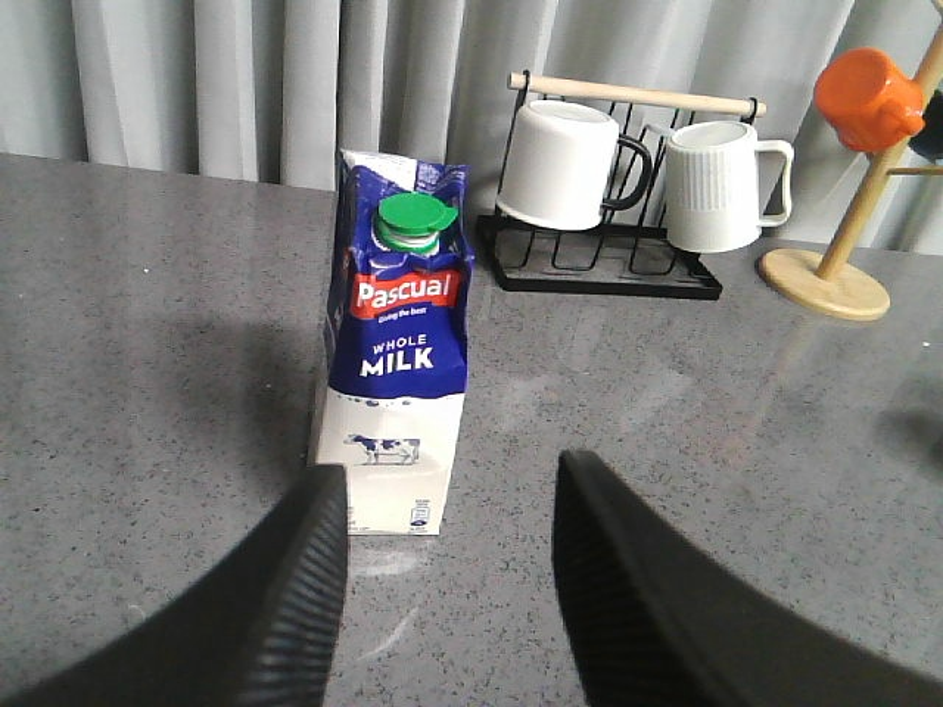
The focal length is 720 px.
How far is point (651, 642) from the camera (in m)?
0.071
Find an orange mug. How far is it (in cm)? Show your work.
Position in the image: (865, 96)
Edge pixels: (841, 57), (898, 141)
Size in pixels = √((898 − 841)² + (141 − 57)²) = 102 px
Physical size ≈ 9.0 cm
Distance = focal length × physical size ÷ size in pixels = 720 × 9.0 ÷ 102 = 63.5 cm
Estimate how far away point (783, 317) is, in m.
0.707
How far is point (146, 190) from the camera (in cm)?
70.6
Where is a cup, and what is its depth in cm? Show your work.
Position in the image: (557, 168)
Edge pixels: (508, 153), (646, 185)
Size in pixels = √((646 − 508)² + (185 − 153)²) = 142 px
Physical size ≈ 12.6 cm
Distance = focal length × physical size ÷ size in pixels = 720 × 12.6 ÷ 142 = 63.9 cm
